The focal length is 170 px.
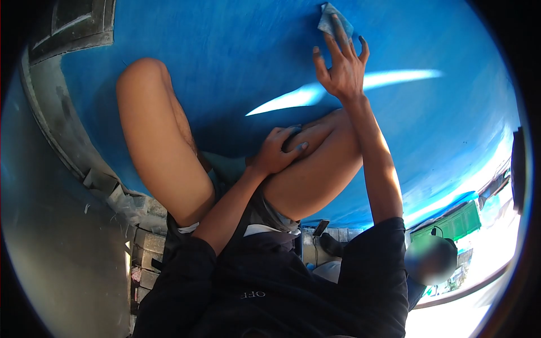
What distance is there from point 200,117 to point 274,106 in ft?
0.66

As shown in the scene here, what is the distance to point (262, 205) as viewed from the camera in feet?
1.42

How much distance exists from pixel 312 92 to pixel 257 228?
34.9 cm

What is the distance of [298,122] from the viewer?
0.44m

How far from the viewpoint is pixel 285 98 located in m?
0.38

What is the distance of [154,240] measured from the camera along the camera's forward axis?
77.1 centimetres

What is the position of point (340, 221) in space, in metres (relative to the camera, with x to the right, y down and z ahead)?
(0.559, 0.356, 1.089)

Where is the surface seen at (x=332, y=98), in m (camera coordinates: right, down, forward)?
(0.173, -0.173, 0.364)

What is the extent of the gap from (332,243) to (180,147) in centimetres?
113.7

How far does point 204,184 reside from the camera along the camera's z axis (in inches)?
14.83

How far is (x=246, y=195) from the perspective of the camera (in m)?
0.40

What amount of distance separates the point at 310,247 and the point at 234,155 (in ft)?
2.88

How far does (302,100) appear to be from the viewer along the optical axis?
1.243ft

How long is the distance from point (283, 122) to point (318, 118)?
0.10 metres

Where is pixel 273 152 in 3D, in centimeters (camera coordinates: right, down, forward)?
(3.0, -4.3, 40.5)

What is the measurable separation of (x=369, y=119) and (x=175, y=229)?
470 mm

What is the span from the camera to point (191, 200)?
1.113 feet

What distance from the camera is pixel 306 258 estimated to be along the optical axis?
1034 mm
